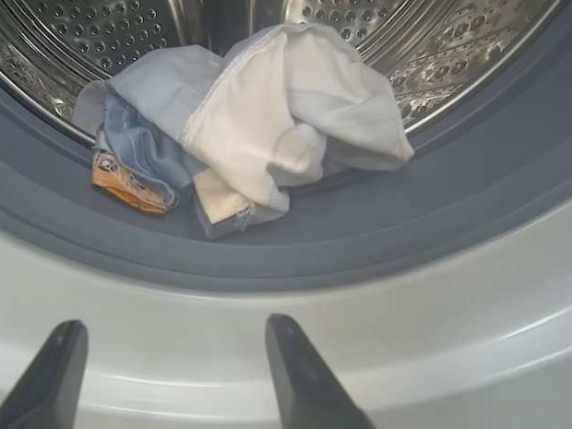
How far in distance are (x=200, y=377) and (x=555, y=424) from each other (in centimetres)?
21.8

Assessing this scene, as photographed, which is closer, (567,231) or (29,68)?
(567,231)

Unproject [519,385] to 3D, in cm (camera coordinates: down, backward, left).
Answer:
(8.8, -25.7, -11.9)

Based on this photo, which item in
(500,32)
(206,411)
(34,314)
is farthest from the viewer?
(500,32)

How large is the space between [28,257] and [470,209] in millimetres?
182

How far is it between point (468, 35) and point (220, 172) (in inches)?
13.74

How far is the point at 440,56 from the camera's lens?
1.548 ft

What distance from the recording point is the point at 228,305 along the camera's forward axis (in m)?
0.21

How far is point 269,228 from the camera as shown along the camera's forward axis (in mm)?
208

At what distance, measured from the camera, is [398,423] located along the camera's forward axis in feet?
0.87

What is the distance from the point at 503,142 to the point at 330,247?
89mm

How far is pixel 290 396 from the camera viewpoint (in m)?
0.09

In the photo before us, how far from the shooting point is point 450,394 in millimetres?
252

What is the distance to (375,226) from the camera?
20.4cm

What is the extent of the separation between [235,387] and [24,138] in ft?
0.53

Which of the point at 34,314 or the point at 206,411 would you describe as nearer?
the point at 34,314

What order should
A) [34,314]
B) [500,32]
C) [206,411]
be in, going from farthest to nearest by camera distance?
[500,32], [206,411], [34,314]

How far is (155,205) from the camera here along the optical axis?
20.1 cm

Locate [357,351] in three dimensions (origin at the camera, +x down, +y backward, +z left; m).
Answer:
(0.071, -0.244, -0.036)

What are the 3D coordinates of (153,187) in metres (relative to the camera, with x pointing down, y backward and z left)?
(-0.013, -0.210, 0.063)

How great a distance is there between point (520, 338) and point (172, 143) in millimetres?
193

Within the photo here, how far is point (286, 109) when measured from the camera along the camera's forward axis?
0.20 meters

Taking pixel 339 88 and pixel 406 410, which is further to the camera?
pixel 406 410
